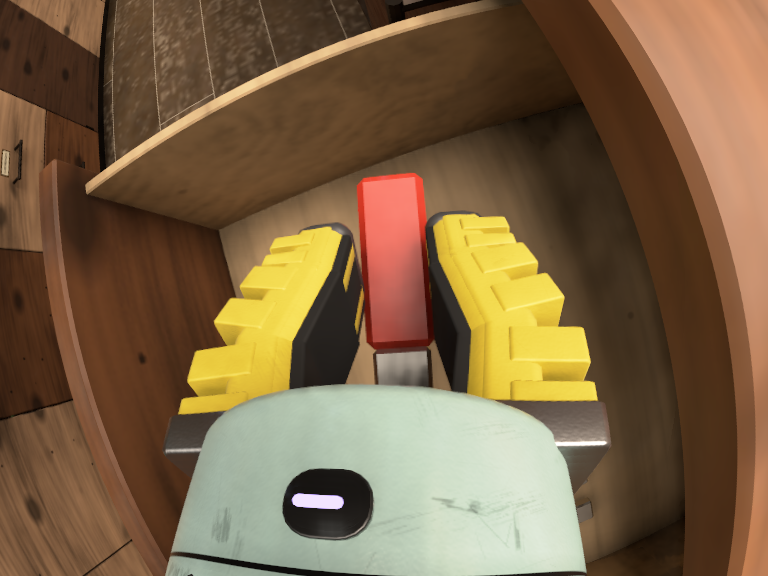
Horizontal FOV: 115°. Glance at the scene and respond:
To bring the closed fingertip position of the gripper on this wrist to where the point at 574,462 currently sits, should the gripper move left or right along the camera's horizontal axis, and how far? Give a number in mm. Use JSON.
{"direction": "right", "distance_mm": 29}

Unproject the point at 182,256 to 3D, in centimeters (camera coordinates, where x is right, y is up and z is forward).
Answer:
(-14.4, 2.3, 24.8)

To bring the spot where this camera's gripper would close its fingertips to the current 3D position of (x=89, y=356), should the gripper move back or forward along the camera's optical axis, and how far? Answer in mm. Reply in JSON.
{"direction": "forward", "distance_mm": 23}

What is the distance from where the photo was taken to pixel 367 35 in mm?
142

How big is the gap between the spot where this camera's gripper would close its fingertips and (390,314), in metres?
0.02

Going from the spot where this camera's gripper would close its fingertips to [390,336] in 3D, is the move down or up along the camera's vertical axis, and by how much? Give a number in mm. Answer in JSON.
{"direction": "down", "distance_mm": 19}

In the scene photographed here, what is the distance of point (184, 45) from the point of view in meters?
1.11

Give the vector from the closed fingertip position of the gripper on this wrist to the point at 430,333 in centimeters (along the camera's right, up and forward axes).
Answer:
(1.3, -1.8, 0.9)

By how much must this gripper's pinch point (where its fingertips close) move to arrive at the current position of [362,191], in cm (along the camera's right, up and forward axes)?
(-1.0, 3.2, 1.5)

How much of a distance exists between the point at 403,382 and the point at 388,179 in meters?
0.07

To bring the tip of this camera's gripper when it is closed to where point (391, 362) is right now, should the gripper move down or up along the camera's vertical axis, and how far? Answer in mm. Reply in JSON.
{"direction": "down", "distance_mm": 28}

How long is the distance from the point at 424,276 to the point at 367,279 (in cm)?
2.0

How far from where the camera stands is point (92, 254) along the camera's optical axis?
0.528 feet

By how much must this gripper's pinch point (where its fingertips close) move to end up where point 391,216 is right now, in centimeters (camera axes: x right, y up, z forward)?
(0.0, 2.2, 1.3)

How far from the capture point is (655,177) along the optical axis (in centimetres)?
8.2

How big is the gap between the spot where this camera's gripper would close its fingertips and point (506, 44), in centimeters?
14.9

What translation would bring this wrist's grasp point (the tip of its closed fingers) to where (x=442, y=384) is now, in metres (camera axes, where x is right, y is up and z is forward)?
(0.042, -0.077, 0.167)

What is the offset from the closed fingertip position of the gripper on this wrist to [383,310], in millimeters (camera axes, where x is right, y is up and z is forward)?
(-3, -10, 11)

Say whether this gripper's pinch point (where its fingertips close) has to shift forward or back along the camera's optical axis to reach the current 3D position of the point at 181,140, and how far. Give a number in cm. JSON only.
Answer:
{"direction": "forward", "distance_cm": 4.4}
